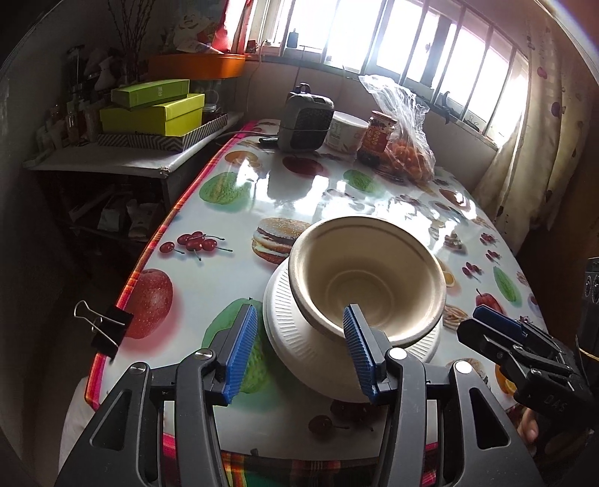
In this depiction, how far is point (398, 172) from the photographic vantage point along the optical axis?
537 mm

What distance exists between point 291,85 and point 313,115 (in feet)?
1.20

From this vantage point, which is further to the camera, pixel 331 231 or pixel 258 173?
pixel 258 173

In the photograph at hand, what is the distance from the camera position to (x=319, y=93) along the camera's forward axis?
645 mm

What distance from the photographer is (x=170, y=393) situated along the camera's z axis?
0.06 m

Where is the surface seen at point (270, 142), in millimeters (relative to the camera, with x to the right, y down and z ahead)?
(-61, -245, 472)

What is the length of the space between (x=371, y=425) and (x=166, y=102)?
629 mm

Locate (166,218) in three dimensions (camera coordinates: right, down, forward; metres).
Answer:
(-0.177, -0.045, 0.272)

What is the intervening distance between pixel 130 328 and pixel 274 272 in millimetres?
159

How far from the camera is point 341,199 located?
1.238 ft

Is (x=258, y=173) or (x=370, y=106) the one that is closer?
(x=258, y=173)

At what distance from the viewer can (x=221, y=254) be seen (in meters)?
0.25

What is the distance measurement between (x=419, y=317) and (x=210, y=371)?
15.4 centimetres

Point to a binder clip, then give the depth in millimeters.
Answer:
[109, 329], 156 millimeters

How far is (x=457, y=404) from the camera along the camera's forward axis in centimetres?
4.8

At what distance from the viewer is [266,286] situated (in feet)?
0.77

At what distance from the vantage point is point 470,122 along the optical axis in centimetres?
62.8

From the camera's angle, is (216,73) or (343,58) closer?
(216,73)
